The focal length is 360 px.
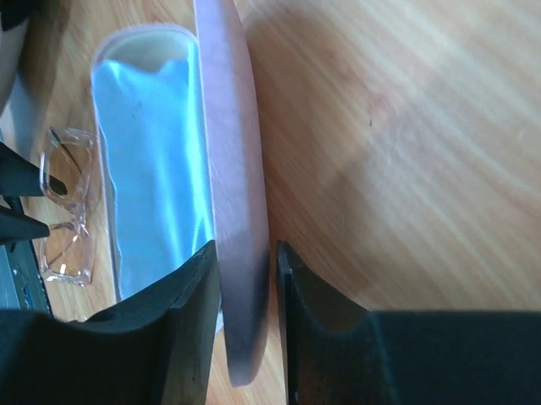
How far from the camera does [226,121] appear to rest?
0.12 m

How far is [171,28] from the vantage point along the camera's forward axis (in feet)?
0.56

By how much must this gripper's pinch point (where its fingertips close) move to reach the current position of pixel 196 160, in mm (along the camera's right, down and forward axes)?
(-27, -39, 27)

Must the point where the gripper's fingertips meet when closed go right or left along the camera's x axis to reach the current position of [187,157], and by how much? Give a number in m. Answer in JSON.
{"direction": "left", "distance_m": 0.032}

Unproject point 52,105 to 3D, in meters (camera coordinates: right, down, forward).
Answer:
(-0.221, -0.099, 0.361)

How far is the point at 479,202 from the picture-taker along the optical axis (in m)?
0.11

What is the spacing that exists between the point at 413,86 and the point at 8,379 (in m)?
0.12

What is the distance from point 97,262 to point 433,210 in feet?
0.95

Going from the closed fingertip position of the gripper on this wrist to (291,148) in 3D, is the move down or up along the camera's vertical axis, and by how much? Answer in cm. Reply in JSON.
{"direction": "up", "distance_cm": 4.2}

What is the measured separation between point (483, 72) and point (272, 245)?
0.10m

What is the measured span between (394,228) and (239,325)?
6.3 centimetres

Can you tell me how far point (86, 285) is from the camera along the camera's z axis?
1.117ft

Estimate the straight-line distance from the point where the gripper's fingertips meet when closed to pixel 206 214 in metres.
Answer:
0.04

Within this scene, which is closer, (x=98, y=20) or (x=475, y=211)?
(x=475, y=211)

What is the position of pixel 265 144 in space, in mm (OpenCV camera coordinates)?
(-2, -26, 165)

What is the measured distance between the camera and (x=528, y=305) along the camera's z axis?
0.10 metres

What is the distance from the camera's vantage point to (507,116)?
0.10 metres

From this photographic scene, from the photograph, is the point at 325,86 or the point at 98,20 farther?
the point at 98,20

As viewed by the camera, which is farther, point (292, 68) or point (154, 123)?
point (154, 123)

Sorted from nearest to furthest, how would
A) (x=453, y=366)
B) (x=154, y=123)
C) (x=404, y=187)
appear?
(x=453, y=366) < (x=404, y=187) < (x=154, y=123)

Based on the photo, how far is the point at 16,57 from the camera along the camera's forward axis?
14.62 inches

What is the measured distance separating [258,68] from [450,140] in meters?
0.09

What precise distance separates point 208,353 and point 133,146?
0.380 ft

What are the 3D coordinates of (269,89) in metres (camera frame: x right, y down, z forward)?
(-0.001, -0.050, 0.161)

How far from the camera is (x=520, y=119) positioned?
100mm

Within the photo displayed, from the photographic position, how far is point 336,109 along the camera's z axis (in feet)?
0.45

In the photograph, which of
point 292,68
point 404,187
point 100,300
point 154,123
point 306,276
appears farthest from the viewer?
point 100,300
